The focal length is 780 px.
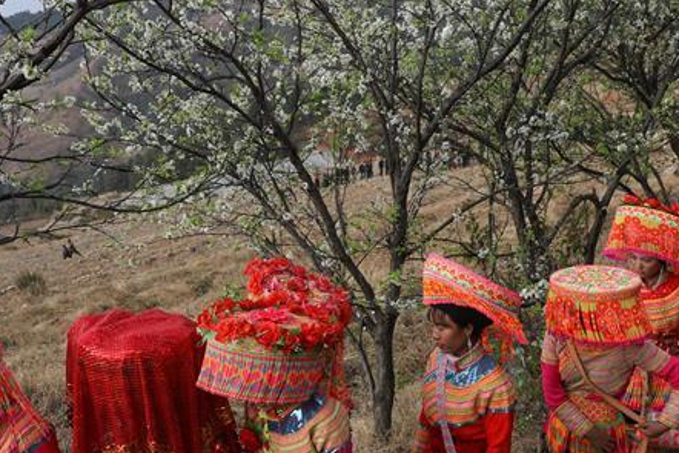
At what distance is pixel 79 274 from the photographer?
19813mm

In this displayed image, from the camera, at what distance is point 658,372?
3879 mm

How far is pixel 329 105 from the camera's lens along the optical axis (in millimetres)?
5869

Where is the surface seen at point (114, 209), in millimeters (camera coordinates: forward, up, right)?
(3708, 70, -1043)

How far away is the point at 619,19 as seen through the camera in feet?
21.6

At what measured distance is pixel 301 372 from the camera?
2974 mm

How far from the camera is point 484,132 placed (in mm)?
6549

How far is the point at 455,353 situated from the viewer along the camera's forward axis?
3488 mm

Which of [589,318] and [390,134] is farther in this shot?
[390,134]

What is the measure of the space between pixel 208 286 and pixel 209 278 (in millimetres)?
572

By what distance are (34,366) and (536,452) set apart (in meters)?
7.96

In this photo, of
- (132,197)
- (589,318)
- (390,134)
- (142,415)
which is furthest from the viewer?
(390,134)

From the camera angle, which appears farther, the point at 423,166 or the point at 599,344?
the point at 423,166

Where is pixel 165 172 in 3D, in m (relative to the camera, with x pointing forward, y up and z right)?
(5.07, 0.33, -1.10)

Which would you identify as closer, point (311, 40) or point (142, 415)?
point (142, 415)

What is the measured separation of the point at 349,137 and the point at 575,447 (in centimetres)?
321

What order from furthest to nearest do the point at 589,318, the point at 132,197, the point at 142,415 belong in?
1. the point at 132,197
2. the point at 589,318
3. the point at 142,415

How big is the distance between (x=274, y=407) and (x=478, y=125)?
406 centimetres

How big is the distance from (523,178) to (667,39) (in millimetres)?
1780

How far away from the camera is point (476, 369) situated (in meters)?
3.44

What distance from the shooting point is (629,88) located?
766 centimetres

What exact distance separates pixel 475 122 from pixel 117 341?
441 centimetres

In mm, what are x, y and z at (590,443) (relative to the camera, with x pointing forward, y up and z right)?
(3866, -1105, 1285)
